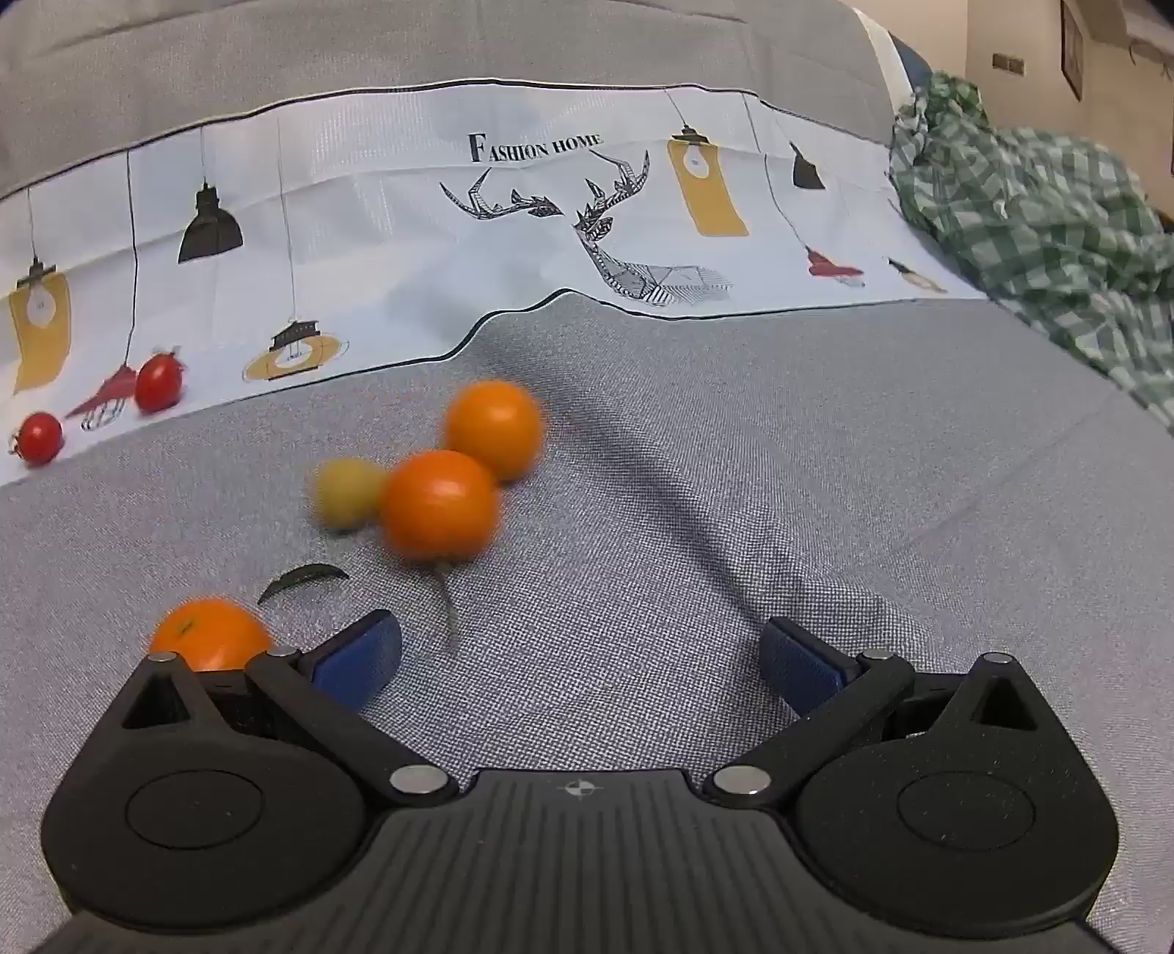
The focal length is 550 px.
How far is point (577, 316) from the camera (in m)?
0.276
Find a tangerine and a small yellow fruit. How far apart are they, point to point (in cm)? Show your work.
Tangerine: at (495, 419), depth ≈ 17.7 cm
Small yellow fruit: at (348, 485), depth ≈ 17.3 cm
Offset across the image ≈ 5.5 cm
Depth offset = 17.7 - 17.3 = 0.4 cm
Straight-line distance = √(offset across the image² + depth offset²) = √(5.5² + 0.4²) = 5.5 cm
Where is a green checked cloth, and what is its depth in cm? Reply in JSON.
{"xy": [1000, 216], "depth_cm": 47.3}
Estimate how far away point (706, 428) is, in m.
0.214
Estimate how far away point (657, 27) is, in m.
0.437
